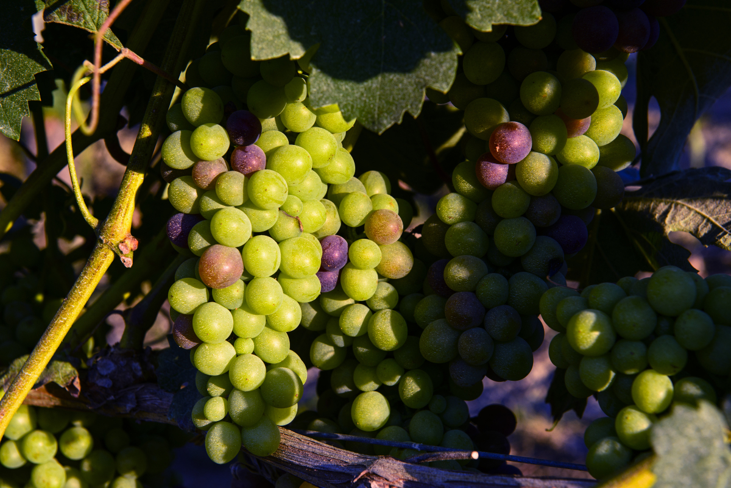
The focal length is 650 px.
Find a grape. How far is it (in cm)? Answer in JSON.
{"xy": [591, 332], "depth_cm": 16.1}
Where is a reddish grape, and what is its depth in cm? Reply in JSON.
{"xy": [595, 28], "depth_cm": 18.3}
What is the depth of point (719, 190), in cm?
21.7
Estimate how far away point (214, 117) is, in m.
0.187
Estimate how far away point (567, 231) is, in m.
0.198
